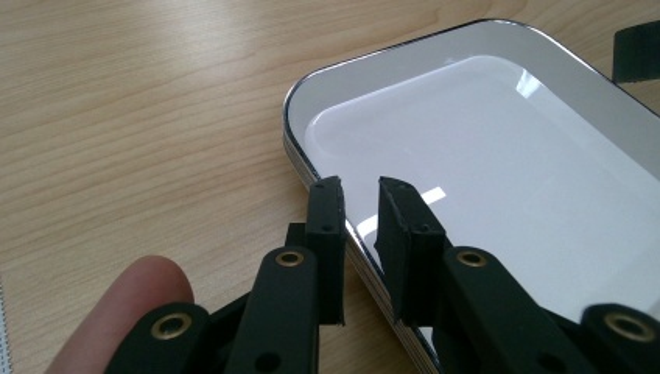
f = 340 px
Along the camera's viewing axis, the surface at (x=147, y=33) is 0.193 metres out.
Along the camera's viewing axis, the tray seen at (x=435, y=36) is 0.171 metres out.
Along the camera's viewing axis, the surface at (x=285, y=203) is 0.146 metres out.
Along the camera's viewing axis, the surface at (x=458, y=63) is 0.192 metres out.
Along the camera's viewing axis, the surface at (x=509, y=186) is 0.157 metres out.
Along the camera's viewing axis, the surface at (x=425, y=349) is 0.082 metres out.
